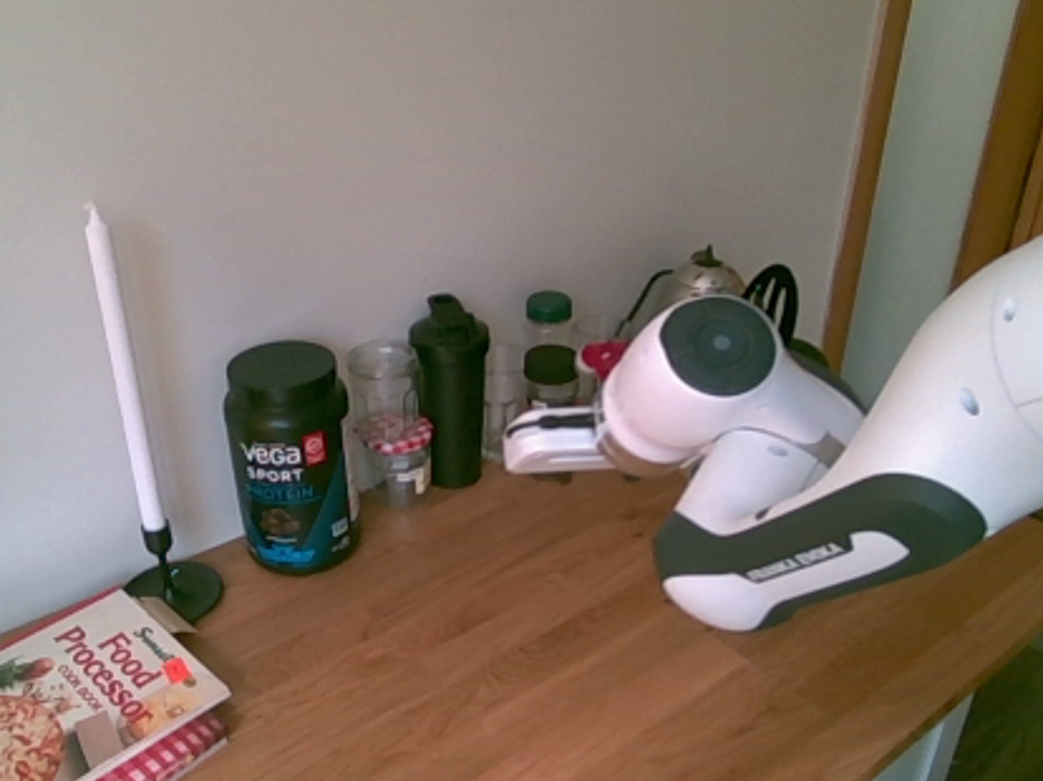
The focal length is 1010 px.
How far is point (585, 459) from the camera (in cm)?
80.0
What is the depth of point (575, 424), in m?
0.75
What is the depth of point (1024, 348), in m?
0.47
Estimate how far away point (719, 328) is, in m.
0.61
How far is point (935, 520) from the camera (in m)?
0.53
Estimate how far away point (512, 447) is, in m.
0.79
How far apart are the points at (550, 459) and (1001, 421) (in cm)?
36.5
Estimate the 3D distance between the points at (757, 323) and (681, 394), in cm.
6.2
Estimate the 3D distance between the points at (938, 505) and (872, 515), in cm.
4.1
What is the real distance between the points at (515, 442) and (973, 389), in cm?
35.6
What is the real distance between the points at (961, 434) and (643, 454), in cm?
23.9
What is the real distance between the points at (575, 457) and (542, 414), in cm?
5.3
